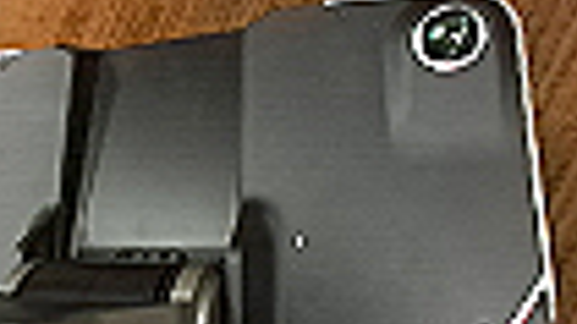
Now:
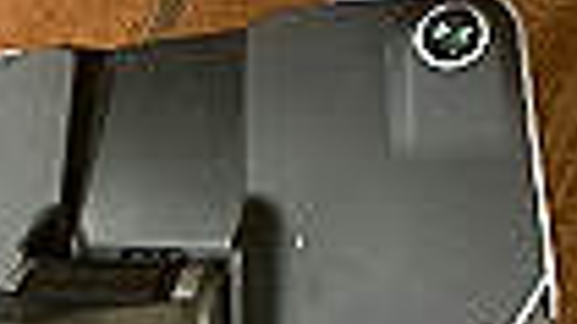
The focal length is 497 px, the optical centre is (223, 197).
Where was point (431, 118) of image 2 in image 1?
[431, 122]
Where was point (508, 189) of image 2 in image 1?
[506, 194]
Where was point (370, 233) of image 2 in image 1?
[370, 236]
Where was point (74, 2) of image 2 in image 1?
[72, 0]
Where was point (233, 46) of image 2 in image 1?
[232, 47]
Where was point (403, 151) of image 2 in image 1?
[401, 153]
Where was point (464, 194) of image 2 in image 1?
[463, 199]
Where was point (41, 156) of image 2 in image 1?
[40, 156]
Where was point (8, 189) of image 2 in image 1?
[7, 189]
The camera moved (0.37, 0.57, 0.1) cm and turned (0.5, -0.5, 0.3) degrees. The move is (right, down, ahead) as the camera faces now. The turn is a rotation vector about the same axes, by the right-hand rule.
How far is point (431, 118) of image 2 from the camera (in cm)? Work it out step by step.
Match in image 1: (431, 122)
Lens distortion: small
With the camera's turn undone = (431, 122) rotated by (-0.5, 0.5, -0.3) degrees = (435, 125)
Disparity in y = 125 - 118 = 7 px, too small to triangulate
Estimated depth: about 39.6 cm
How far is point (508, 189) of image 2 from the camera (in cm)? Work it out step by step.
Match in image 1: (506, 194)
Lens distortion: small
With the camera's turn undone = (506, 194) rotated by (-0.5, 0.5, -0.3) degrees = (512, 197)
Disparity in y = 197 - 189 = 8 px, too small to triangulate
Estimated depth: about 37.3 cm
